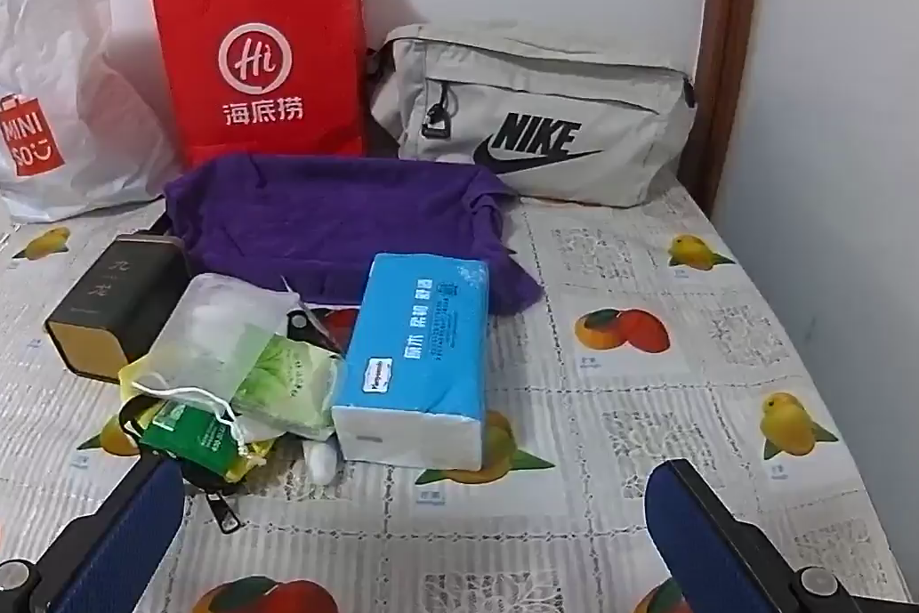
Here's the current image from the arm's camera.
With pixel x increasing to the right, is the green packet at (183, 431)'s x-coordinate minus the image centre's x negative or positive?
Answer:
Negative.
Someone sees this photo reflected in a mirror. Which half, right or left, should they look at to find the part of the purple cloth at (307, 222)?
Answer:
Right.
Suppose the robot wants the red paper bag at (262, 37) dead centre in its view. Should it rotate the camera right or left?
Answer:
Left.
